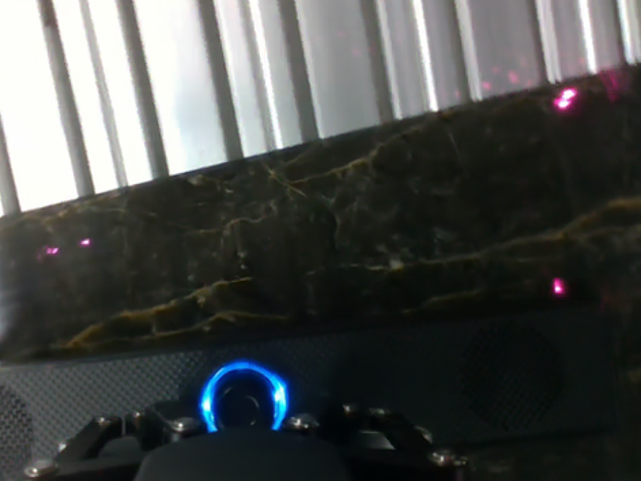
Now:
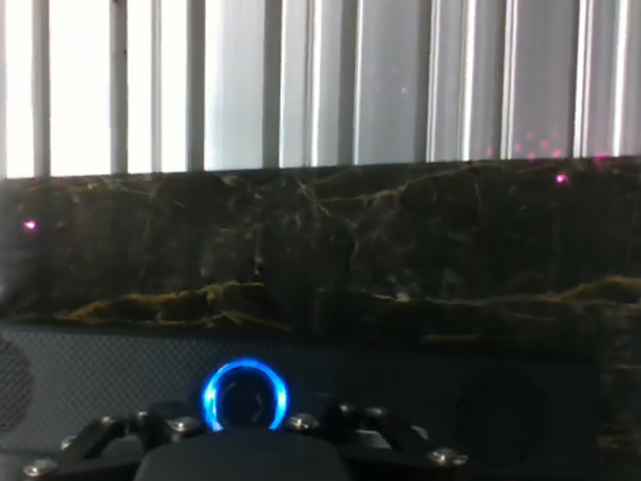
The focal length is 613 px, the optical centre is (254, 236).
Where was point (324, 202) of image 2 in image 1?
[297, 183]
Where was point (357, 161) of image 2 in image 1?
[322, 134]
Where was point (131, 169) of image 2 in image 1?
[98, 189]
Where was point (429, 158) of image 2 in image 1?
[396, 116]
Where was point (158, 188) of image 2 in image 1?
[127, 202]
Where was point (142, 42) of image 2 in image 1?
[82, 59]
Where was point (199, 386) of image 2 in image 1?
[195, 396]
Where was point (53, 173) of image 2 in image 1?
[23, 208]
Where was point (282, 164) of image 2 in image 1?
[246, 153]
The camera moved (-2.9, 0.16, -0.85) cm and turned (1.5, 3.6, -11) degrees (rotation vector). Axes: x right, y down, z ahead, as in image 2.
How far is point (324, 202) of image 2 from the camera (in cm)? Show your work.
Same point in image 1: (297, 183)
Lens distortion: small
With the camera's turn undone = (297, 183) rotated by (-1.5, -3.6, 11) degrees = (266, 205)
Shift in x = 266 - 324 = -58 px
Pixels from centre = 266 - 254 = 12 px
Depth = (focal length · move right - pixels from centre · move ahead) / shift = (613 · (-2.9) - 12 · (-0.85)) / (-58) = (-1777.7 - (-10.2)) / (-58) = -1767.5 / (-58) = 30.5 cm
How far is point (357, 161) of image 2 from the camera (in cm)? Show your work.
Same point in image 1: (322, 134)
Lens distortion: small
With the camera's turn undone = (322, 134) rotated by (-1.5, -3.6, 11) degrees = (300, 162)
Shift in x = 300 - 357 = -57 px
Pixels from centre = 300 - 254 = 46 px
Depth = (focal length · move right - pixels from centre · move ahead) / shift = (613 · (-2.9) - 46 · (-0.85)) / (-57) = (-1777.7 - (-39.1)) / (-57) = -1738.6 / (-57) = 30.5 cm
